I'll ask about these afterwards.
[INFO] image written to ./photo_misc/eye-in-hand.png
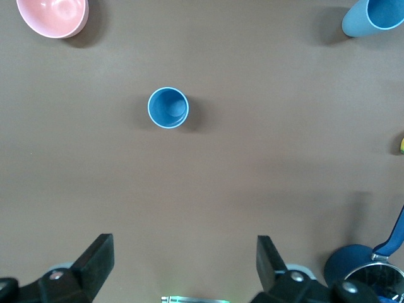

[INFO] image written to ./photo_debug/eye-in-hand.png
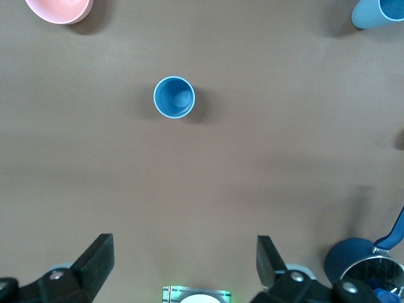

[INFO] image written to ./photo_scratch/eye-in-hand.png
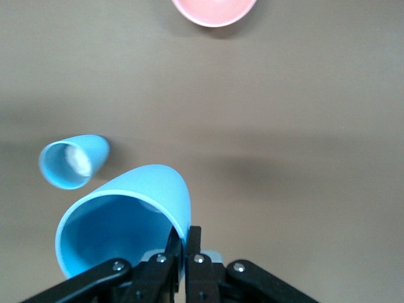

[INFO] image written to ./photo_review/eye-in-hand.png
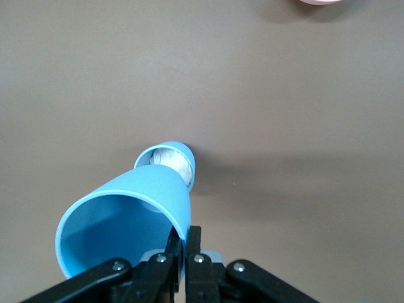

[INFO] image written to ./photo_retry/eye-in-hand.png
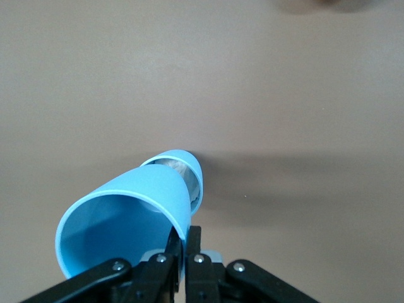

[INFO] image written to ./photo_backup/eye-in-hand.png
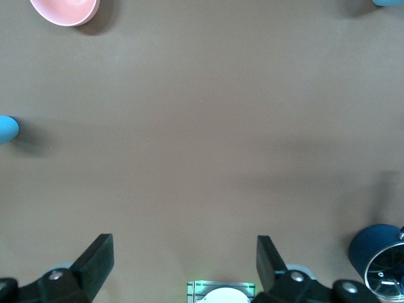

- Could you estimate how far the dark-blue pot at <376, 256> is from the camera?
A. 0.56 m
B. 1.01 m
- A.
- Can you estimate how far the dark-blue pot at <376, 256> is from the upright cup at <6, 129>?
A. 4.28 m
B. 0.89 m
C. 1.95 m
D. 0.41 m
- B.
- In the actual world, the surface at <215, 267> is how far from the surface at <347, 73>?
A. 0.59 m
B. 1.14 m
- A.
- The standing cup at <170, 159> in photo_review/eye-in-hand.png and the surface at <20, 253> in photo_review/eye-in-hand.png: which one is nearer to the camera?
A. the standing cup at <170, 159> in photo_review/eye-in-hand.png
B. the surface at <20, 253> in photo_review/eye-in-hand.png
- A.
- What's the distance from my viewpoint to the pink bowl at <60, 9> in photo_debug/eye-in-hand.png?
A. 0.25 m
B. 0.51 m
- B.
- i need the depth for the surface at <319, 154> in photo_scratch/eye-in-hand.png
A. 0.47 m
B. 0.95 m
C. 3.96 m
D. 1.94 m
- A.
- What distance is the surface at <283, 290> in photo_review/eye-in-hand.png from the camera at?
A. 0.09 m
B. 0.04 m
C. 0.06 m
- A.
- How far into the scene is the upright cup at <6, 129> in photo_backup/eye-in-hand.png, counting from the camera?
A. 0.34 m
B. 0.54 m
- B.
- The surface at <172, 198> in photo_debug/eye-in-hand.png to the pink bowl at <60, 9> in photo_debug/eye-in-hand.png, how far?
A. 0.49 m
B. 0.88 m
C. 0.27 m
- A.
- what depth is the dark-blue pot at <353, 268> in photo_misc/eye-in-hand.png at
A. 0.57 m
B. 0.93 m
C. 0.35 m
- A.
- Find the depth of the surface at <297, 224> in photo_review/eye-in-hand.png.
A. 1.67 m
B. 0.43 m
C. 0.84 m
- B.
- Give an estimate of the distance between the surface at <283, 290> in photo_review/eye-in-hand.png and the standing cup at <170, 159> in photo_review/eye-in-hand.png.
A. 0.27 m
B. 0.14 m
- A.
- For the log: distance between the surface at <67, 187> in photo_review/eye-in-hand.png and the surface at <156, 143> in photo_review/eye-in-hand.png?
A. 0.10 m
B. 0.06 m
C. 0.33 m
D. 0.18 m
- D.
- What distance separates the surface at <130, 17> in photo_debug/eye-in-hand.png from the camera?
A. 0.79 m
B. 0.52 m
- B.
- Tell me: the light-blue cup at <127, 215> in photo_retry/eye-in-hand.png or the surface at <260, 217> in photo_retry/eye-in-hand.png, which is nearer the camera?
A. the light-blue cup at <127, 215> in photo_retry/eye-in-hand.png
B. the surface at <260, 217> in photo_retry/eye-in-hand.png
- A.
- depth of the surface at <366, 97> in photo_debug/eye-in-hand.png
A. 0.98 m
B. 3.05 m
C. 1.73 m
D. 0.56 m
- D.
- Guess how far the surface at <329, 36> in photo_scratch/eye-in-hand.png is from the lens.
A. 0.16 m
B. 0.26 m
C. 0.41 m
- C.
